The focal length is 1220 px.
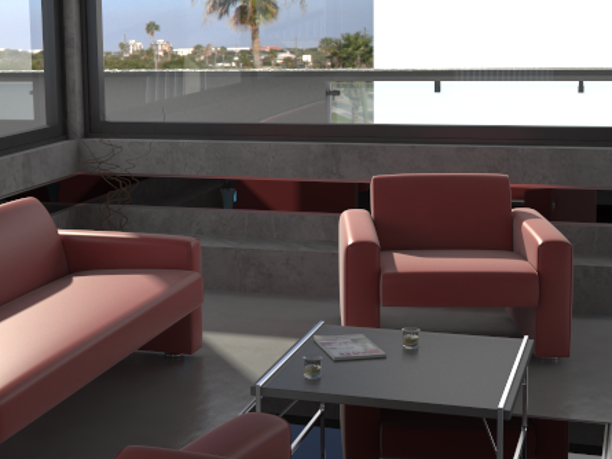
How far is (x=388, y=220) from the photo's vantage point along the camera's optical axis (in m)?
7.23

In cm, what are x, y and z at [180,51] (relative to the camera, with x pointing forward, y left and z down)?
(863, 89, -127)

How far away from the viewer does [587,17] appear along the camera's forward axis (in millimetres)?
7898

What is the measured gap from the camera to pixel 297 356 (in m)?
5.24

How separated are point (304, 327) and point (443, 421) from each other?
1.74 metres

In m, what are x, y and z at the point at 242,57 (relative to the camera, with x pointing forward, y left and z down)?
(8.53, 0.44, -1.21)

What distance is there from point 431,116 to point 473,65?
43cm

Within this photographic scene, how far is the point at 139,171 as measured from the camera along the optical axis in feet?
28.5

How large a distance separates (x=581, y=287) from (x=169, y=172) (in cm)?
290

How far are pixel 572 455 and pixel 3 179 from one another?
4.10 m

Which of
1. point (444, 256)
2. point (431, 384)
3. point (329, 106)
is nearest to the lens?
point (431, 384)

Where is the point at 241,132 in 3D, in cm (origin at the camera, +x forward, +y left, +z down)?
(857, 46, -68)

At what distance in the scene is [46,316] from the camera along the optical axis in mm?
5519

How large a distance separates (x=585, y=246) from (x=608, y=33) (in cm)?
135

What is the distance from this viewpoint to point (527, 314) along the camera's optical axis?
6804 millimetres

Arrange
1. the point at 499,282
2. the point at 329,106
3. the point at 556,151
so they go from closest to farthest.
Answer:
1. the point at 499,282
2. the point at 556,151
3. the point at 329,106

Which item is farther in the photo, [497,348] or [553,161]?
[553,161]

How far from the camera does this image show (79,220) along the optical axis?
8845 mm

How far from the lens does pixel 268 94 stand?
335 inches

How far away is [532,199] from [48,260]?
323 centimetres

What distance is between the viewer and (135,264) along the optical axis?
21.6 feet

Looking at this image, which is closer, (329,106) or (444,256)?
(444,256)

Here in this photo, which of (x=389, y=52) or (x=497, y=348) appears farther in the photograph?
(x=389, y=52)
